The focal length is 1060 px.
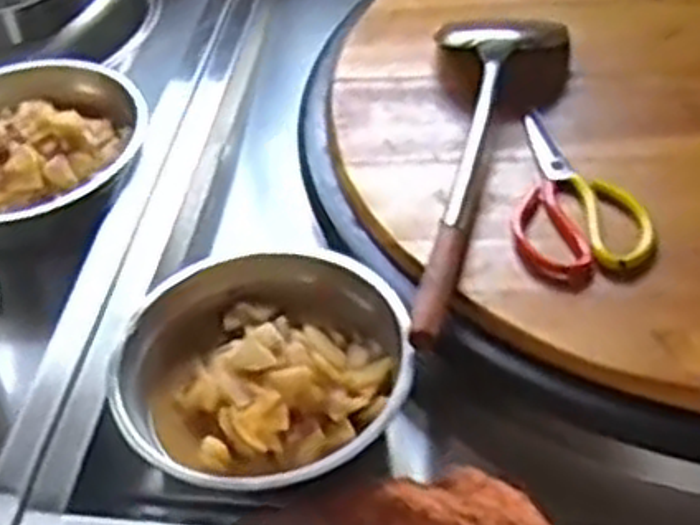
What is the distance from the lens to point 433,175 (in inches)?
37.35

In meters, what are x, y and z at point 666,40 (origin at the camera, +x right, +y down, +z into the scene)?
(0.314, -0.221, 1.089)

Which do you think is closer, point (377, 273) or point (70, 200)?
point (377, 273)

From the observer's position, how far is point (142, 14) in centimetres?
131.4

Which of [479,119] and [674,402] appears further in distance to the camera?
[479,119]

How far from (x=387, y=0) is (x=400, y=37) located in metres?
0.044

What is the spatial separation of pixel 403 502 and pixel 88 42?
2.447 ft

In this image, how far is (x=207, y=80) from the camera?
1.140 m

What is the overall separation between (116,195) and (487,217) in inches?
14.22

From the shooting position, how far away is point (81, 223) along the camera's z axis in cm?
103.8

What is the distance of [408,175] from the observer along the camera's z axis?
3.127 feet

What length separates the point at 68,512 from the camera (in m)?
0.753

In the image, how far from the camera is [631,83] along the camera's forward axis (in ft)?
3.553

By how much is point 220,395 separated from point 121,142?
358 mm

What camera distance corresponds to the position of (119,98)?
1.090 metres

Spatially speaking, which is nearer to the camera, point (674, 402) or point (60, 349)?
point (674, 402)

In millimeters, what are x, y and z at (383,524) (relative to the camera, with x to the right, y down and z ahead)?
(23, 182, 739)

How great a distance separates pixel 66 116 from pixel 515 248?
1.532 feet

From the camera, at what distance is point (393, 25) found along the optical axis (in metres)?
1.133

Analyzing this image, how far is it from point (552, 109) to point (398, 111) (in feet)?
0.482

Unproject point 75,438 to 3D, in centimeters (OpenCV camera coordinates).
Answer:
(-20.6, 13.2, 78.1)

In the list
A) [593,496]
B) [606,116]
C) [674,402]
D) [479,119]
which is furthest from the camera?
[606,116]

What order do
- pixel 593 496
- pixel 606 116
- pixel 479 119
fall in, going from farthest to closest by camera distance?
pixel 606 116, pixel 479 119, pixel 593 496
